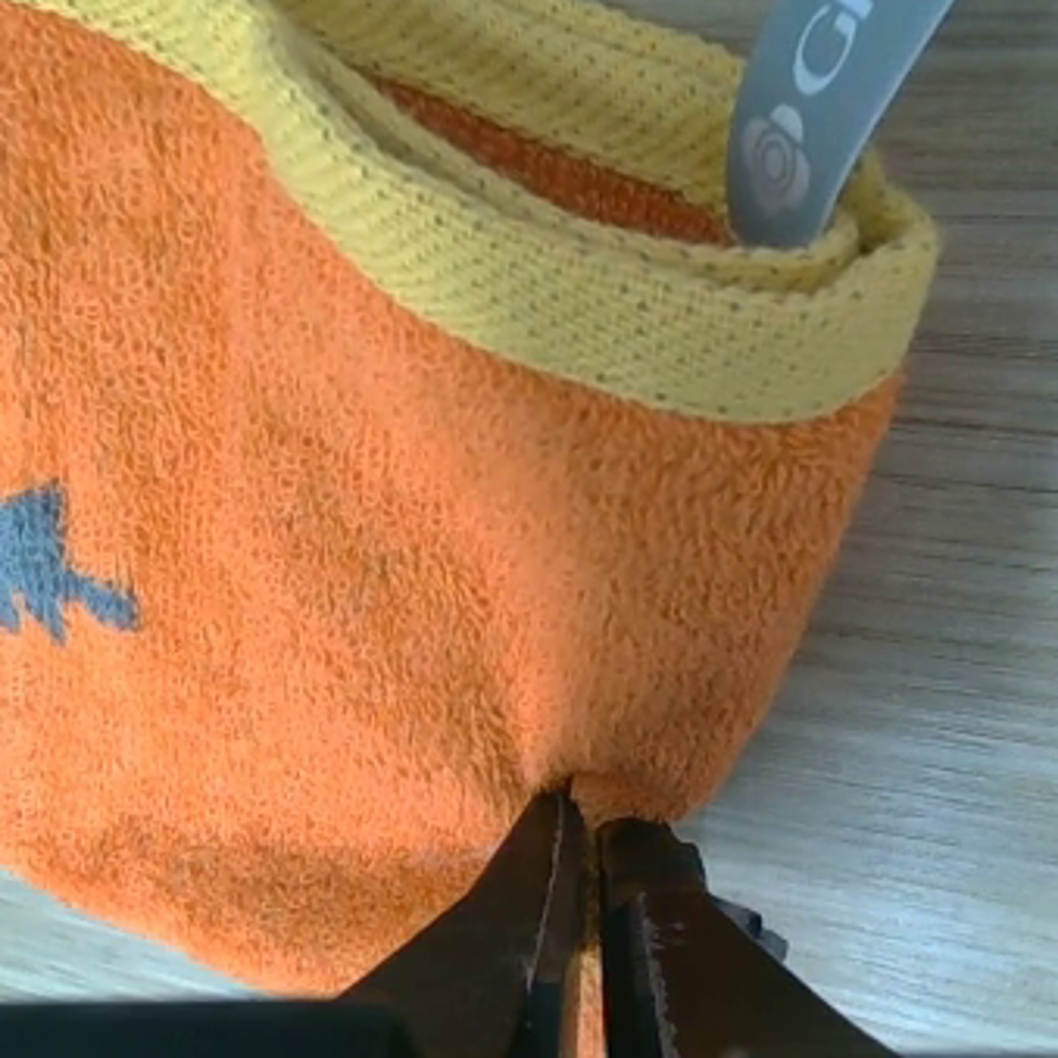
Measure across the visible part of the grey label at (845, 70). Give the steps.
Physical span: about 1.1 cm
Endpoints: (767, 25), (891, 97)
Span in the image = sqrt((891 - 767)^2 + (97 - 25)^2) = 143 px
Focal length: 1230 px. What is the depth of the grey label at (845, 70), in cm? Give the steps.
Distance from the camera = focal length * physical span / span in the image = 1230 * 1.1 / 143 = 9.5 cm
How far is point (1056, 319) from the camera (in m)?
0.103
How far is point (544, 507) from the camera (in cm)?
11.2
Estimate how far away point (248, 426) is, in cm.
12.2
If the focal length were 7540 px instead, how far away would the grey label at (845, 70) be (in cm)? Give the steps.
Distance from the camera = focal length * physical span / span in the image = 7540 * 1.1 / 143 = 58.0 cm
